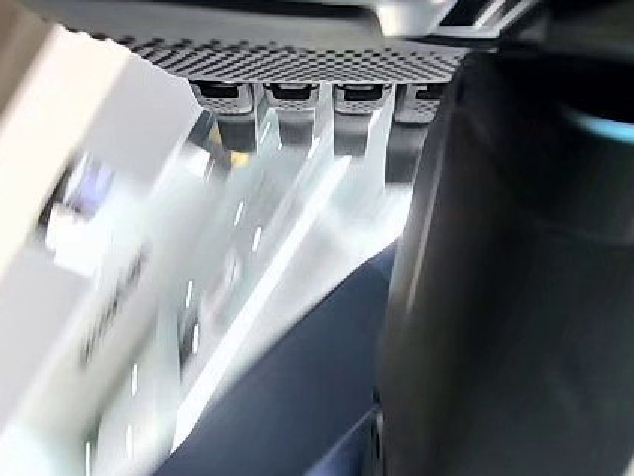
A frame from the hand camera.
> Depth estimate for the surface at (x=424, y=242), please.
about 2.4 in
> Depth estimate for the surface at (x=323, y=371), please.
about 4.7 in
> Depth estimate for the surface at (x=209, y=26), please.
about 2.3 in
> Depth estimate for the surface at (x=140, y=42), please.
about 2.6 in
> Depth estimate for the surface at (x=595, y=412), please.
about 2.2 in
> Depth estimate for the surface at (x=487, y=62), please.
about 2.0 in
